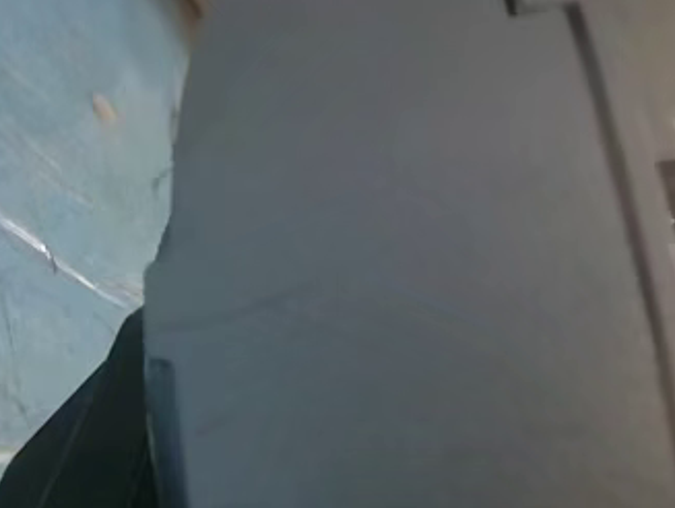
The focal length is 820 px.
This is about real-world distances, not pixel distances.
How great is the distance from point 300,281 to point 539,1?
30mm

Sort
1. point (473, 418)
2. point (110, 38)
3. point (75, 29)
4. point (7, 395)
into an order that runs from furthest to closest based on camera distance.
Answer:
point (110, 38)
point (75, 29)
point (7, 395)
point (473, 418)

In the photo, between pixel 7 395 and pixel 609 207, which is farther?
pixel 7 395

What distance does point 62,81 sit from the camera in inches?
14.06

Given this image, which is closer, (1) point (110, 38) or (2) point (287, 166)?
(2) point (287, 166)

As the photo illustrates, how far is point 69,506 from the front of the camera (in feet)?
0.22

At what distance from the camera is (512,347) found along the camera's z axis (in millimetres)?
59

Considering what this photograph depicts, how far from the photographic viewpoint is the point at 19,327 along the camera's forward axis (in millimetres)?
234

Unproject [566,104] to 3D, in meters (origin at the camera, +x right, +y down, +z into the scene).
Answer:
(0.018, -0.012, 0.063)

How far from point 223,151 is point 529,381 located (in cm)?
3.1

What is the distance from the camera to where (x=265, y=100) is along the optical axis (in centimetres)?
6.9

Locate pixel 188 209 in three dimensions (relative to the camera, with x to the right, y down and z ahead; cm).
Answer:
(-1.2, -0.4, 6.7)

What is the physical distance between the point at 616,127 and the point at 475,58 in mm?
13

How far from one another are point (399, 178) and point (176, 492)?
2.9 cm

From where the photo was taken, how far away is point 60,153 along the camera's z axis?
32.0 centimetres

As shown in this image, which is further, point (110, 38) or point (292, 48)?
point (110, 38)

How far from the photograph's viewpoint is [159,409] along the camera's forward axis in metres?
0.06

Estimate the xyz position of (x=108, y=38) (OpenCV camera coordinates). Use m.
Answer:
(-0.129, -0.123, 0.463)

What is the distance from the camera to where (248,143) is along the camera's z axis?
2.65 inches

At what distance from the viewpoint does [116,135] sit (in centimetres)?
40.0

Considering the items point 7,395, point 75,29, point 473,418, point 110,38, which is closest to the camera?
point 473,418

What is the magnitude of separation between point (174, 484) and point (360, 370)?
17 millimetres
